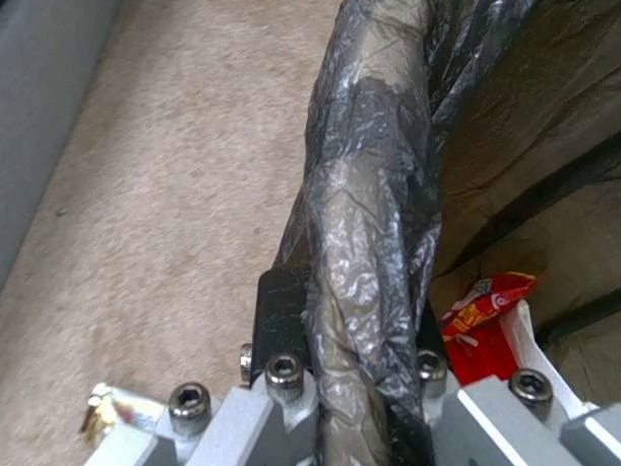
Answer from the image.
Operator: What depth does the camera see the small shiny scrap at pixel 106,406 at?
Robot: 18.8 in
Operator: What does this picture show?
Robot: A close-up from a gripper's camera shows the gripper at the rim of a bin or bag lined with thin dark plastic, with red and white rubbish inside and a beige carpet-like floor beside it.
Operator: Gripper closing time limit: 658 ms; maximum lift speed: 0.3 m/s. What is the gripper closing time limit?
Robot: 658 ms
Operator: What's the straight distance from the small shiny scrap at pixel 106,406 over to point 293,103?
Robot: 16.1 in
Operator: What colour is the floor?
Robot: The floor is beige.
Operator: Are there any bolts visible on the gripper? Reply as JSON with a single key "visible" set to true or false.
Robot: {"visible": true}
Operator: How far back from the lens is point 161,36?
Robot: 32.9 in
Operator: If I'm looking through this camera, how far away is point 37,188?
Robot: 25.9 in
